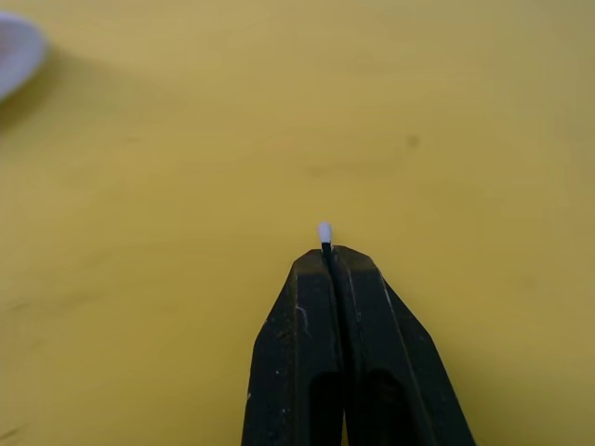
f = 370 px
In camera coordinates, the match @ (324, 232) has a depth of 118 mm.
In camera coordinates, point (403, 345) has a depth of 63 mm.
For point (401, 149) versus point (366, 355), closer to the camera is point (366, 355).
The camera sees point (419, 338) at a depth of 66 mm.
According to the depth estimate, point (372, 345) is 62 mm from the camera.
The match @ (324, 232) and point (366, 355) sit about 60 mm from each other.
